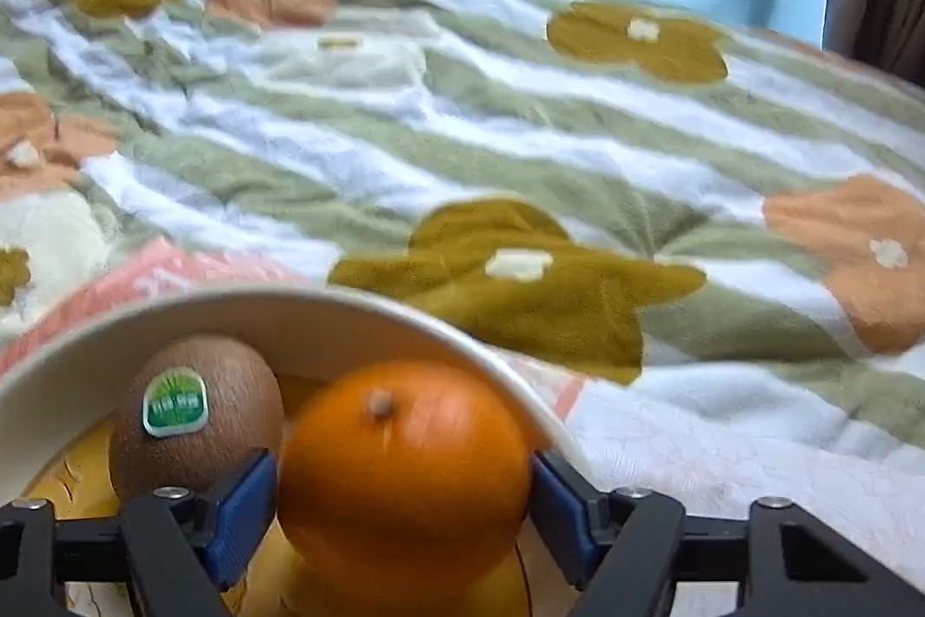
Input: Which direction, right or left in the image, do you nudge the brown kiwi to move it nearer the orange at (405, 466)?
Output: Right.
Input: If a robot used the orange at (405, 466)'s position as its estimate of where the brown kiwi is, which way would that estimate be off in the image, left or right?
Output: Right.
Input: If the two objects were actually the same size, which would look bigger in the image, the orange at (405, 466) or the brown kiwi?
Output: The orange.
Input: If a fog effect that thickens with distance were added to this image, which of the brown kiwi or the orange at (405, 466) would stay more clearly visible?
Output: The orange.
